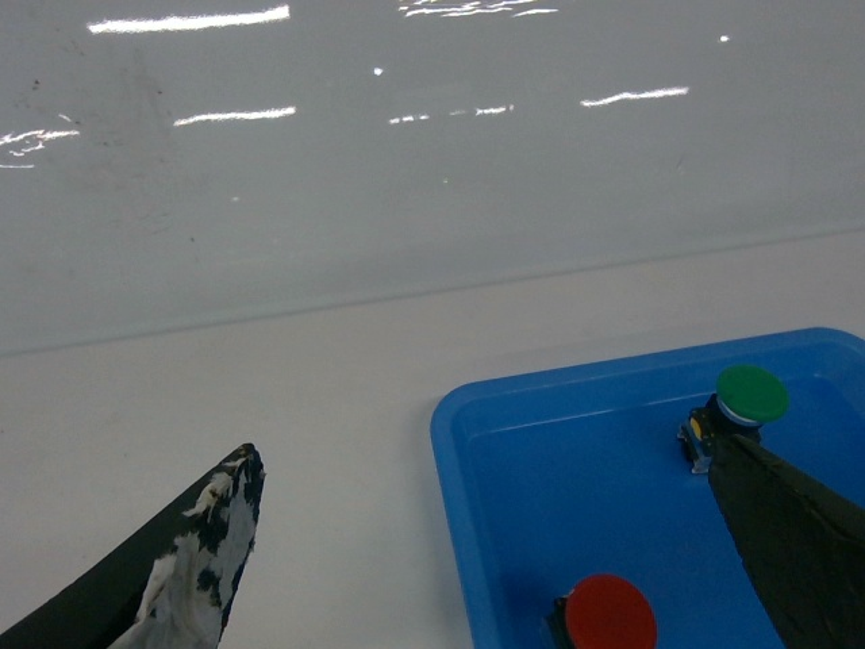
- Gripper-view vertical move to the shallow blue tray at (569, 486): Down.
- end effector to the shallow blue tray at (569, 486) axial: 7.0 in.
- Wrist-cam up/down from the tool axis toward the red cap at (608, 614): Down.
- the red cap at (608, 614) L-R distance from jaws: Right: 2.4 in.
